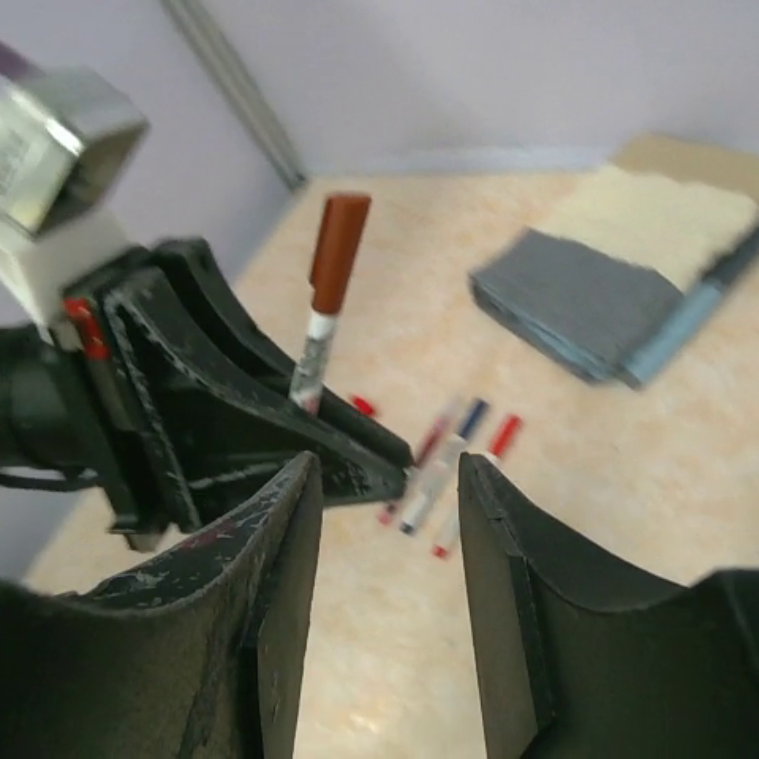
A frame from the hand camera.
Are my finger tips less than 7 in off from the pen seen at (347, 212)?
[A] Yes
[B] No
A
